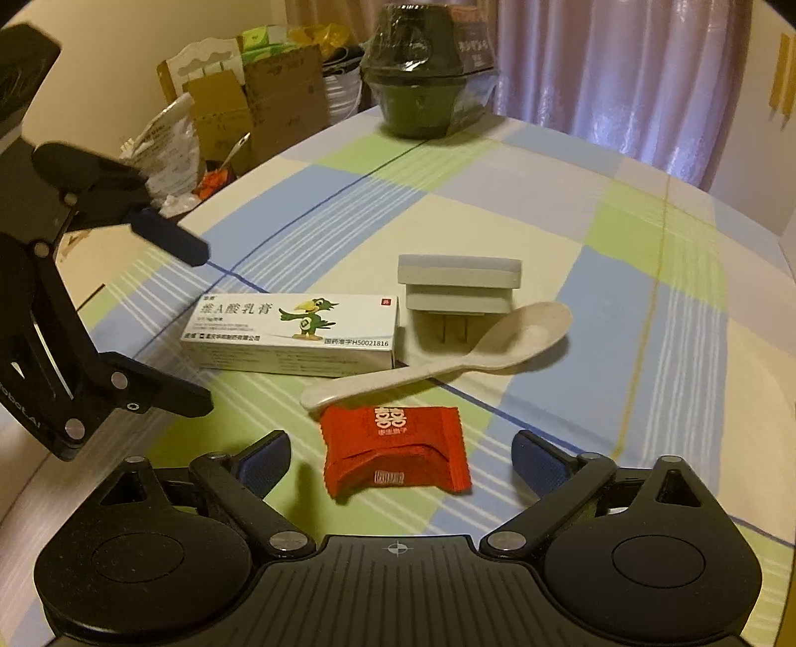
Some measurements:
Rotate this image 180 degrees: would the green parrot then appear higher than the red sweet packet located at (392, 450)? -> No.
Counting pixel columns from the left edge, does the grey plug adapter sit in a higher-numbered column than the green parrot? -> Yes.
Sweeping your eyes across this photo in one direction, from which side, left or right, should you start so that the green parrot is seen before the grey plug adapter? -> Left.
